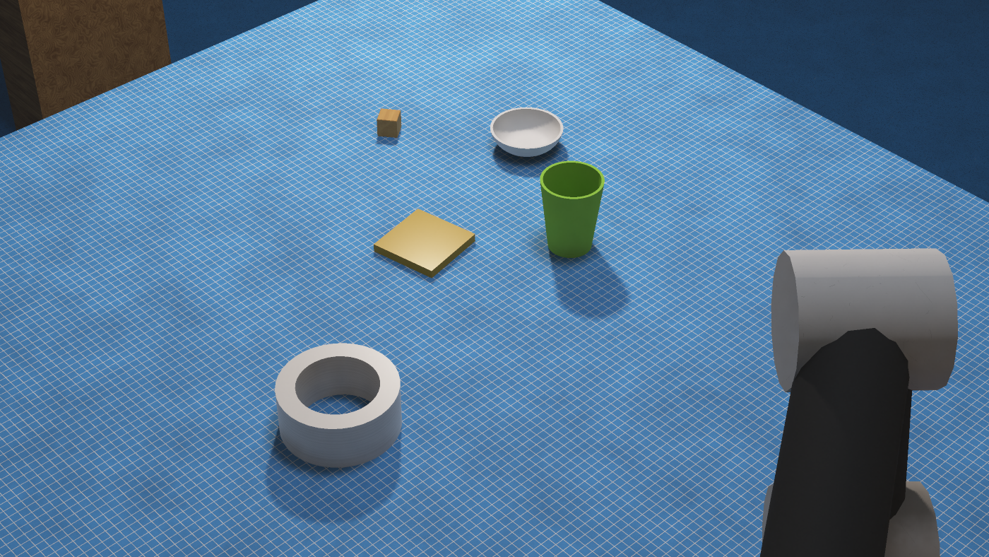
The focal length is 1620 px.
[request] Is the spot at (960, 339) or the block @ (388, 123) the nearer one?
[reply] the spot at (960, 339)
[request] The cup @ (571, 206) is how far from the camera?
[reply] 1.62 meters
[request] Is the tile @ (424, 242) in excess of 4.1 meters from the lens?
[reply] no
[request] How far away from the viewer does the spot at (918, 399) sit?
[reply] 1.51 meters
